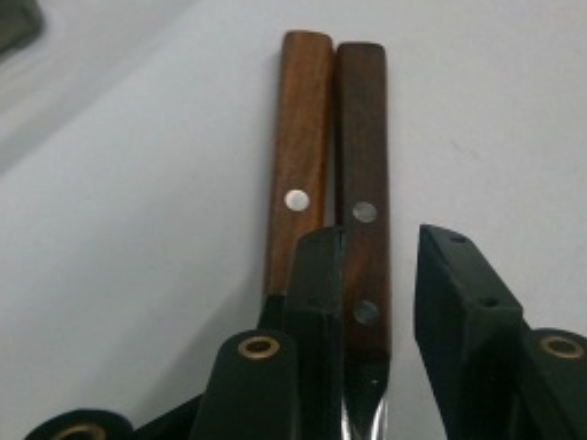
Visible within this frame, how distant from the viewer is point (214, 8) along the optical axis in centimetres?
17.5

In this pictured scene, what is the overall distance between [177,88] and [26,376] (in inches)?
3.56

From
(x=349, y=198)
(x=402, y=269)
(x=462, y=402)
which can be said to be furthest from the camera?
(x=402, y=269)

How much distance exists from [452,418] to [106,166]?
11.4cm

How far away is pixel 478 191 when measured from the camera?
143 mm

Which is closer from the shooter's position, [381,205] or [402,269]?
[381,205]

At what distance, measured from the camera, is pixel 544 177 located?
14.6cm

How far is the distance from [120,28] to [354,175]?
0.340 ft

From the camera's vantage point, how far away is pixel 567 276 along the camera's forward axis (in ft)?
0.432

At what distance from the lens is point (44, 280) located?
5.10 inches

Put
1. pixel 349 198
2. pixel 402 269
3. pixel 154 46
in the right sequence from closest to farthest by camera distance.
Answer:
pixel 349 198
pixel 402 269
pixel 154 46

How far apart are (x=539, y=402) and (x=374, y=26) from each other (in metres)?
0.145

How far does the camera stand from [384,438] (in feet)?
0.365

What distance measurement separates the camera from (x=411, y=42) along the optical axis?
0.557 feet

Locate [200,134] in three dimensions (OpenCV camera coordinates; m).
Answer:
(-0.027, -0.025, 0.151)

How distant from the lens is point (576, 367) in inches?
2.40

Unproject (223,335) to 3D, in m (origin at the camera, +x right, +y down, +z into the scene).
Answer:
(-0.017, 0.029, 0.124)

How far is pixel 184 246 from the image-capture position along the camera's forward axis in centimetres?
13.4

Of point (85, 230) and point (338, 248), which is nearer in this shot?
point (338, 248)

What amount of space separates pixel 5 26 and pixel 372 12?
0.116 m

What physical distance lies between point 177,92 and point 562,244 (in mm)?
123

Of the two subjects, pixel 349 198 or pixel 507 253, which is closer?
pixel 349 198

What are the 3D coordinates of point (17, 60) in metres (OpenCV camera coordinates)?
(-0.085, -0.049, 0.162)
